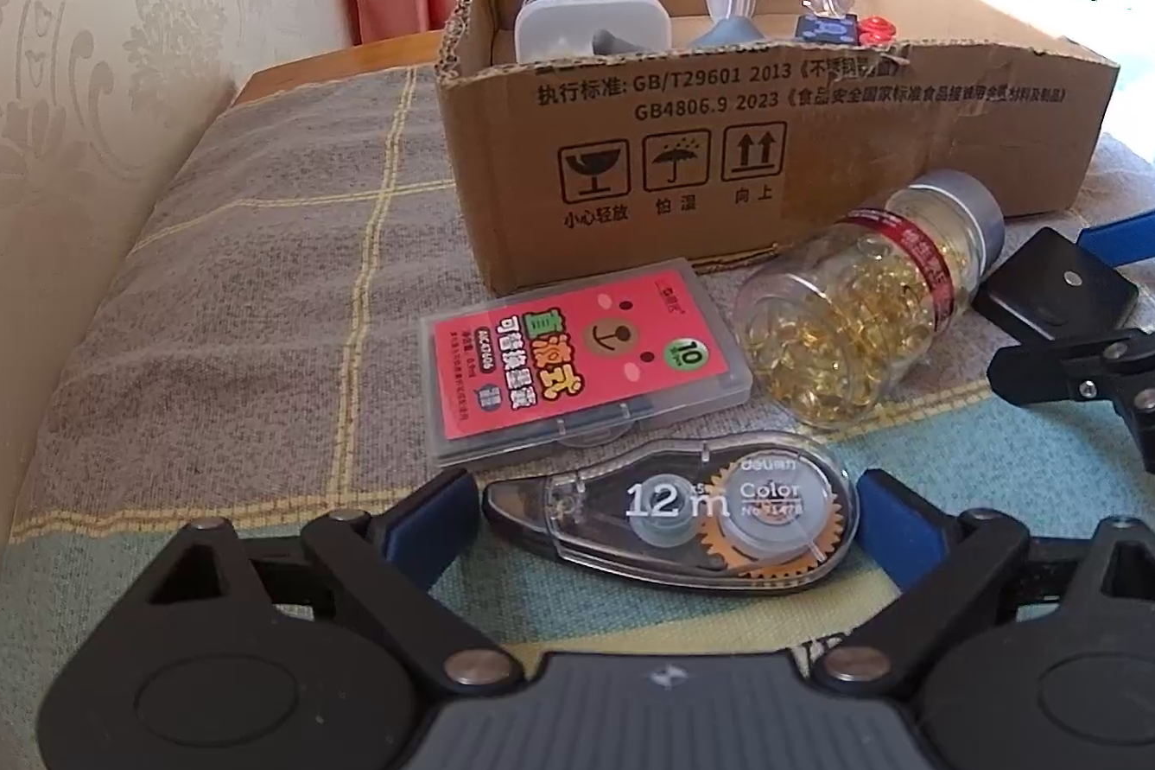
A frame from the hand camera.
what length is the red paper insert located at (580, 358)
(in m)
0.078 m

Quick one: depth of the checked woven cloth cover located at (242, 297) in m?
0.198 m

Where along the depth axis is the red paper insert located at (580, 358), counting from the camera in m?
0.176 m

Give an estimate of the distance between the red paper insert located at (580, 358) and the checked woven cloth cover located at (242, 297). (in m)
0.135 m

